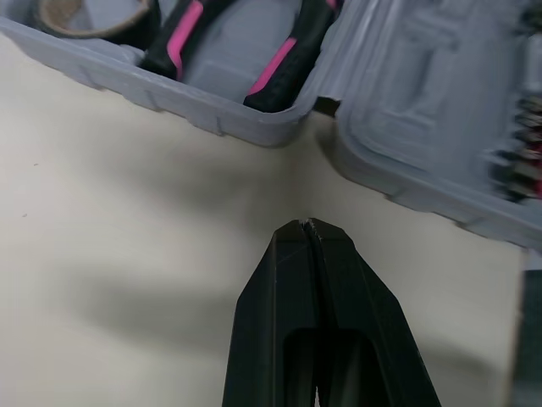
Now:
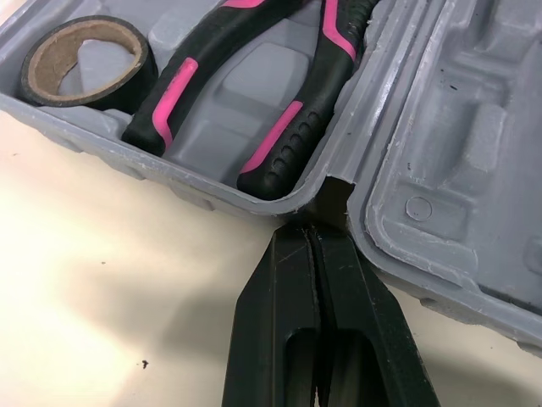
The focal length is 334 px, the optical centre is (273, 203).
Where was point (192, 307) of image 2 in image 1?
[204, 196]
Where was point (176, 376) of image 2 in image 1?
[191, 248]
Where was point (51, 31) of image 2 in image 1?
out of view
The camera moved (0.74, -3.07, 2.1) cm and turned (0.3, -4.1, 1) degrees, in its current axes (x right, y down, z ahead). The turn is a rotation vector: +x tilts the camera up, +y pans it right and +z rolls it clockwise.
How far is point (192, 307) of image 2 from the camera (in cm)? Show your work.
In image 1: (204, 196)
Lens distortion: small
Without the rotation = (204, 196) rotated by (-0.3, 4.1, -1) degrees = (229, 199)
Shift in y = 199 - 307 = -108 px
Pixels from centre = 199 - 203 = -4 px
Depth = (focal length · move down - pixels from centre · move ahead) / shift = (334 · (-3.07) - (-4) · 2.1) / (-108) = (-1025.38 - (-8.4)) / (-108) = -1016.98 / (-108) = 9.4 cm
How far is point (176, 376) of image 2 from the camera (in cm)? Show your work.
In image 1: (191, 248)
Lens distortion: small
Without the rotation = (191, 248) rotated by (-0.3, 4.1, -1) degrees = (217, 250)
Shift in y = 250 - 376 = -126 px
Pixels from centre = 250 - 203 = 47 px
Depth = (focal length · move down - pixels from centre · move ahead) / shift = (334 · (-3.07) - 47 · 2.1) / (-126) = (-1025.38 - 98.7) / (-126) = -1124.08 / (-126) = 8.9 cm
